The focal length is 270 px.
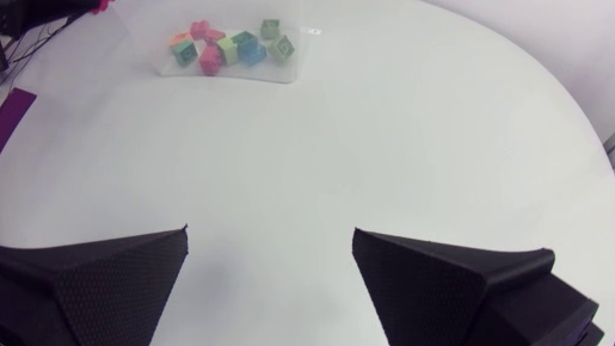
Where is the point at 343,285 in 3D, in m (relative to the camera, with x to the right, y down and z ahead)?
(0.036, 0.108, 0.244)

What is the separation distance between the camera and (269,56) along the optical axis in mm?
315

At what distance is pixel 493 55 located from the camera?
1.402ft

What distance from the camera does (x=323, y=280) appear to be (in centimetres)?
24.6

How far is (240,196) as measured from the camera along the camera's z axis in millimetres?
284

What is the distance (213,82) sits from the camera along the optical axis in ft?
1.20

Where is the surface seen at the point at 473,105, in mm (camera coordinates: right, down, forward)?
(260, -100, 355)

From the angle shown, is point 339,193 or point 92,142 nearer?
point 339,193

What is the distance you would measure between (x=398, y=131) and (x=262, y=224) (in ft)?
0.65

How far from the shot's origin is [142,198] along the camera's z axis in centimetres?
27.9

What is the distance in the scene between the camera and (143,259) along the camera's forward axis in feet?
0.21

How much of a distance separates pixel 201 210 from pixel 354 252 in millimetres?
215

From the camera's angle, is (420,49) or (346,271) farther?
(420,49)

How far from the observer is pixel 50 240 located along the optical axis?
241mm

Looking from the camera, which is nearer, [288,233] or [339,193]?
[288,233]

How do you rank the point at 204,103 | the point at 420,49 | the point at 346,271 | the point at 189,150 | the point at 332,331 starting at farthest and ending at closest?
the point at 420,49
the point at 204,103
the point at 189,150
the point at 346,271
the point at 332,331

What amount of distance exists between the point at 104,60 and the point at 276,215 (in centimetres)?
49.6

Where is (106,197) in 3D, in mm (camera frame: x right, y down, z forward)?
(-253, 33, 277)

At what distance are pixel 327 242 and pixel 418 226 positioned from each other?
10.0cm

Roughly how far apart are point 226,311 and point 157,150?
21.7 centimetres

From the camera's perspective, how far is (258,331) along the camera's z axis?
0.726ft

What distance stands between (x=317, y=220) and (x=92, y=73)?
0.52m

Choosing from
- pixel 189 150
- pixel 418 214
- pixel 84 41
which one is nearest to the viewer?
pixel 418 214
